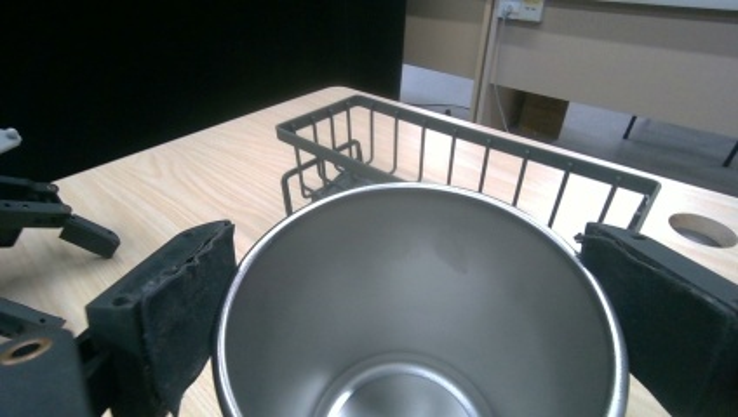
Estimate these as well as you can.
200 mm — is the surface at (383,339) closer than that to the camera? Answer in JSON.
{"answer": true}

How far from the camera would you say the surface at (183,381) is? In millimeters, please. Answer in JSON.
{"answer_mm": 69}

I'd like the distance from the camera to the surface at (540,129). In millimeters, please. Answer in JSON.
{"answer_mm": 2018}

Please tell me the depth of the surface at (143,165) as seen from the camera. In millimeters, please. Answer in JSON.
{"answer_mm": 445}

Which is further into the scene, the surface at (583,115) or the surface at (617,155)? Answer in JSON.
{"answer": "surface at (583,115)"}

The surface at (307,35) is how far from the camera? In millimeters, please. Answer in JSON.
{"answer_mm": 941}

